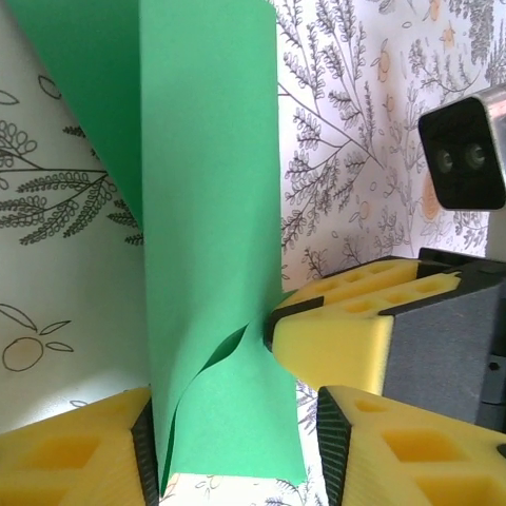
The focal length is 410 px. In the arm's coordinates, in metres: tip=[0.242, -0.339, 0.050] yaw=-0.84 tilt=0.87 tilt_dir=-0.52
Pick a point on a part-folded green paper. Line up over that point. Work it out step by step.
Part-folded green paper: at (199, 185)
Spot straight below the gripper: (178, 373)
Gap right in the picture ≈ 0.007 m
Gap up in the picture ≈ 0.049 m
Picture right, in the arm's axes = (cos(yaw), sin(yaw)) = (cos(-0.84), sin(-0.84)) = (0.667, -0.745)
Picture up, in the arm's axes = (-sin(yaw), cos(yaw)) = (0.745, 0.667)
Move = gap right * picture right + gap up * picture up = 0.007 * (0.667, -0.745) + 0.049 * (0.745, 0.667) = (0.041, 0.027) m
New position = tip + move = (0.242, -0.339) + (0.041, 0.027) = (0.283, -0.312) m
Distance to move = sqrt(0.041^2 + 0.027^2) = 0.049 m
Lined up to begin with (within 0.02 m)? 0.049 >= 0.02, so no
